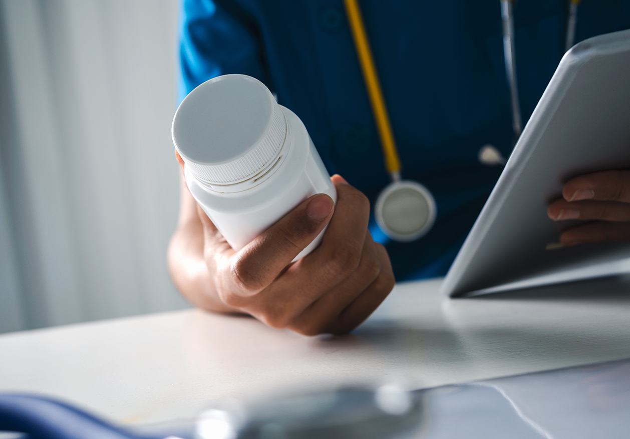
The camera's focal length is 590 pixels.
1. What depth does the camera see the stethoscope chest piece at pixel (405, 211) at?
51.0 centimetres
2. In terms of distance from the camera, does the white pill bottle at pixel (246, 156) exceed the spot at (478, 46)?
No
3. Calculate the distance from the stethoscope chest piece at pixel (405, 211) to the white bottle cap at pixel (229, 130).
29.4 centimetres
